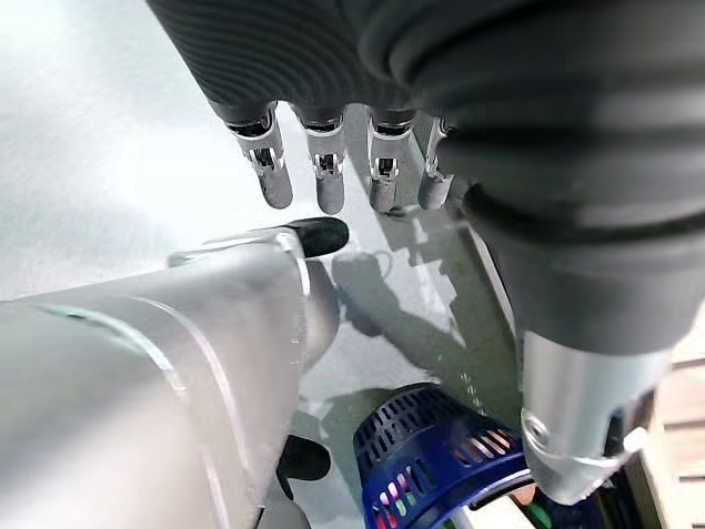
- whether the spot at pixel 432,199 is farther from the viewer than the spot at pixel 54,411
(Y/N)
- Y.
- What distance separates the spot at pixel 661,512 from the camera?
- 11.6 inches.
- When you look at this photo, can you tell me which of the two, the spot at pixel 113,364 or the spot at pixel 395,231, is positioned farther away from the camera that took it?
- The spot at pixel 395,231.
